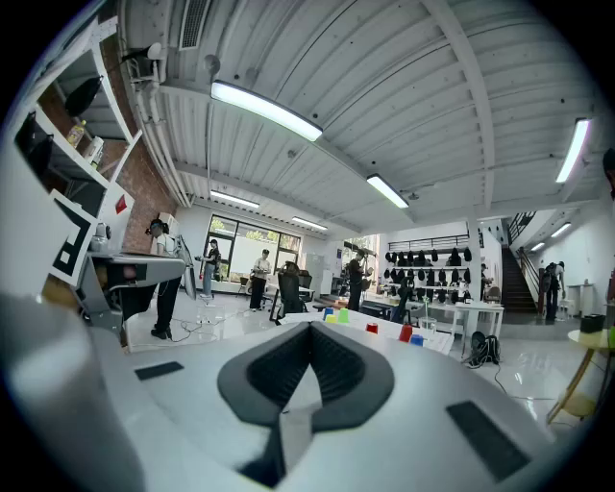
<question>Which one is more distant from the lens: the cups near x=372, y=328 or the point at x=217, y=136? Tell me briefly.</question>
<answer>Farther: the point at x=217, y=136</answer>
<question>What's the camera's distance to the point at x=263, y=246, in metres? Tell me briefly.</question>
<answer>Roughly 5.07 m from the viewpoint.</answer>
<question>Are the camera and the point at x=382, y=157 separated by more than 4 m?</question>
<answer>no</answer>
<question>the depth at the point at x=357, y=218, in metres? Tell me briefly.</question>
<answer>4.22 m, roughly.</answer>
<question>From the camera, how far is the point at x=311, y=254, in metres? Tell me briefly.</question>
<answer>Estimated at 5.49 m.</answer>
<question>quick check: the point at x=272, y=228 or the point at x=266, y=186 closer to cam? Tell me briefly.</question>
<answer>The closer one is the point at x=266, y=186.</answer>
